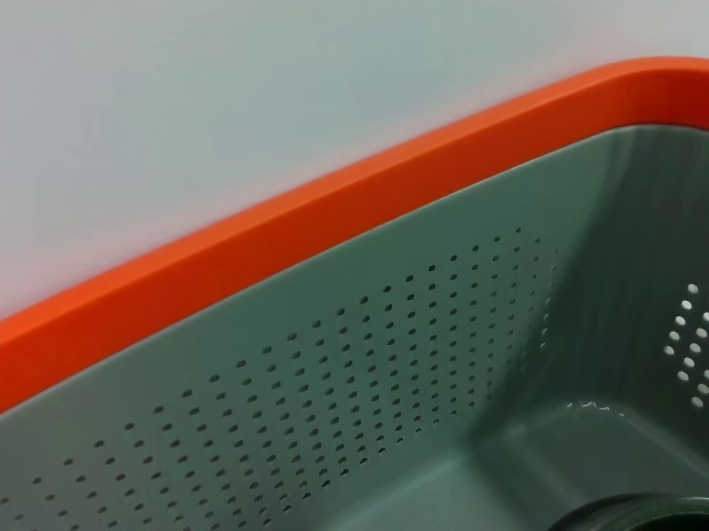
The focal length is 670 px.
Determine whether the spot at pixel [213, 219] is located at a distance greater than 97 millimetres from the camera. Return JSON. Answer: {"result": true}
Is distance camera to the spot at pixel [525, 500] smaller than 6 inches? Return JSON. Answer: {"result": false}
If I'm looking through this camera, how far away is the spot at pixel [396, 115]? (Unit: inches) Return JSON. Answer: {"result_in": 8.6}
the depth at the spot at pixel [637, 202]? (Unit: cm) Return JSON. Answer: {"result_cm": 27.7}
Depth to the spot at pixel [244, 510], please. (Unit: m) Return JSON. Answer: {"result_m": 0.278}
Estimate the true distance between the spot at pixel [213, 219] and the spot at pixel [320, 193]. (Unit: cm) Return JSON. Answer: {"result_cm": 3.4}
